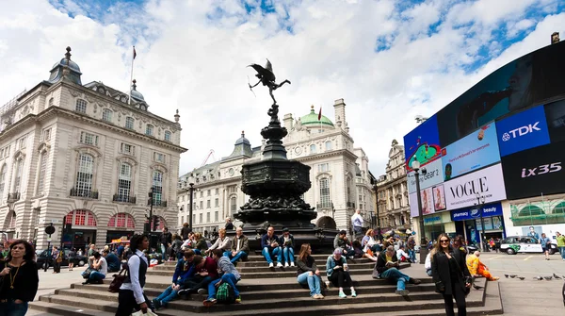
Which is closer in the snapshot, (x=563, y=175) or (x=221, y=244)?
(x=221, y=244)

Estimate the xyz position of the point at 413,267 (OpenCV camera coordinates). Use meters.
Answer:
(5.00, 4.16, 13.05)

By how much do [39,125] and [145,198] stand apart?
1411 cm

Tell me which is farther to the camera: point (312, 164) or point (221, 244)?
point (312, 164)

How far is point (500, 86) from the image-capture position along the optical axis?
37.6 meters

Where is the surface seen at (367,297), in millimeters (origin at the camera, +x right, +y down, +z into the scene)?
(1873, 3063, 7535)

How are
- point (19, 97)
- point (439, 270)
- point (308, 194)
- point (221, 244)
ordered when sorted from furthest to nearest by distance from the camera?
point (308, 194)
point (19, 97)
point (221, 244)
point (439, 270)

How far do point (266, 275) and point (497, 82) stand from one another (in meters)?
39.6

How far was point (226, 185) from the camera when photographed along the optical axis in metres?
71.2

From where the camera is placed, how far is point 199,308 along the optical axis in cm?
660

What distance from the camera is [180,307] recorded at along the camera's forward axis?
694 centimetres

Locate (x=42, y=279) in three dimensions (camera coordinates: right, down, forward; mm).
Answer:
(-11226, 5690, 16062)

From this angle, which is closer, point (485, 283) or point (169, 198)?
point (485, 283)

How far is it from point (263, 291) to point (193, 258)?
169 cm

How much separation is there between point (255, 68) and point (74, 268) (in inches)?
846

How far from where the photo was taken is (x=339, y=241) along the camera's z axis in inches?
428

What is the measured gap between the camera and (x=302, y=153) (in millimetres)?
60375

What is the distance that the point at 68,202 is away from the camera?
1405 inches

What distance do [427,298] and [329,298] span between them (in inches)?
92.0

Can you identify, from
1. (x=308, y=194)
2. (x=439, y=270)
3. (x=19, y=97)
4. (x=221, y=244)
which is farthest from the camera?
(x=308, y=194)

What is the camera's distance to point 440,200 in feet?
150

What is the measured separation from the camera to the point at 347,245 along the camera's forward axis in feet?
39.0

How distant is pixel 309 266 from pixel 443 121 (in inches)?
1700
